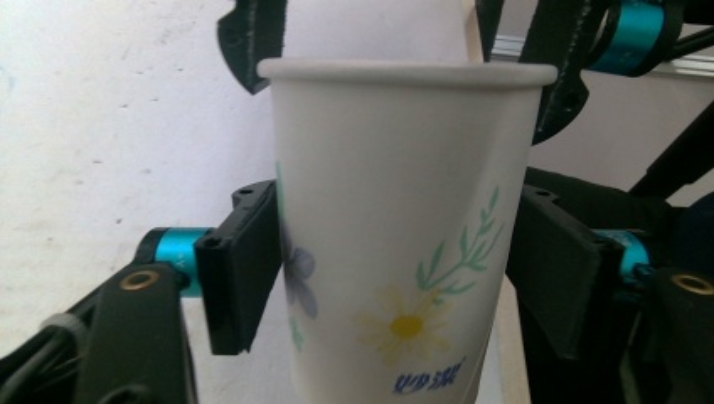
From the camera, how far is point (110, 186) in centimeters? A rough figure will do.
21
Estimate the distance from the camera to point (372, 113). Use centimeters. A rough figure will do.
6
What's the camera's distance to point (506, 214) in centimeters? A rough figure will do.
7
Which one is farther, camera-wise: point (83, 202) or point (371, 300)?
point (83, 202)
Compute the depth of point (391, 322) in camera coordinates. Use centimeters. A rough figure will do.
7
